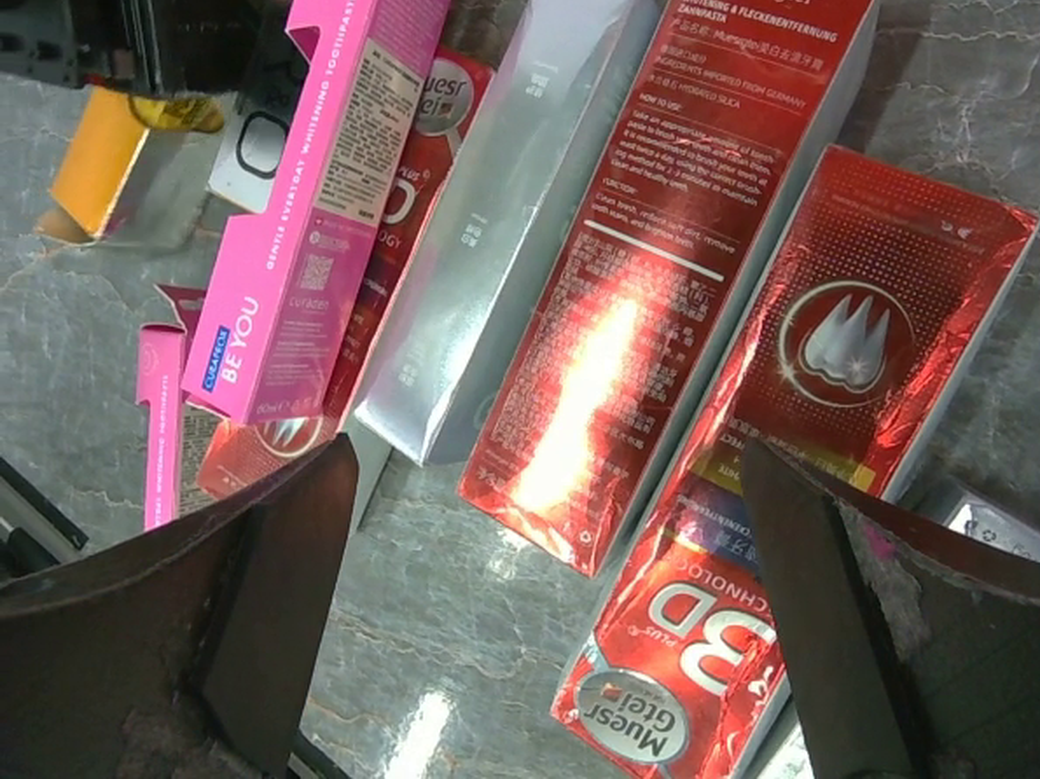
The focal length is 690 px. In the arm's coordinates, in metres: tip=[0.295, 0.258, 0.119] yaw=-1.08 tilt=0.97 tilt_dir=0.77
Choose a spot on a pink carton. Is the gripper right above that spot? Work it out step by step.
Pink carton: pixel (371, 2)
Going straight down, the gripper lands at: (629, 438)
Gap right in the picture: about -0.067 m
Gap up in the picture: about 0.131 m
Picture right, in the arm's axes = (cos(yaw), sin(yaw)) = (cos(-1.08), sin(-1.08)) = (0.471, -0.882)
Picture up, in the arm's axes = (-sin(yaw), cos(yaw)) = (0.882, 0.471)
Move = gap right * picture right + gap up * picture up = -0.067 * (0.471, -0.882) + 0.131 * (0.882, 0.471) = (0.084, 0.121) m
Target = tip + move = (0.295, 0.258) + (0.084, 0.121) = (0.379, 0.379) m
Length of the move = sqrt(0.084^2 + 0.121^2) = 0.147 m
Lined up (within 0.02 m)? 0.147 >= 0.02, so no
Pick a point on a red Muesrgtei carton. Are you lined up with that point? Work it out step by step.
Red Muesrgtei carton: pixel (755, 63)
Going straight down, the gripper lands at: (629, 438)
Gap right in the picture: about 0.041 m
Gap up in the picture: about 0.108 m
Picture right, in the arm's axes = (cos(yaw), sin(yaw)) = (cos(-1.08), sin(-1.08)) = (0.471, -0.882)
Picture up, in the arm's axes = (-sin(yaw), cos(yaw)) = (0.882, 0.471)
Move = gap right * picture right + gap up * picture up = 0.041 * (0.471, -0.882) + 0.108 * (0.882, 0.471) = (0.115, 0.015) m
Target = tip + move = (0.295, 0.258) + (0.115, 0.015) = (0.410, 0.273) m
Length of the move = sqrt(0.115^2 + 0.015^2) = 0.116 m
Lined up (within 0.02 m)? 0.116 >= 0.02, so no
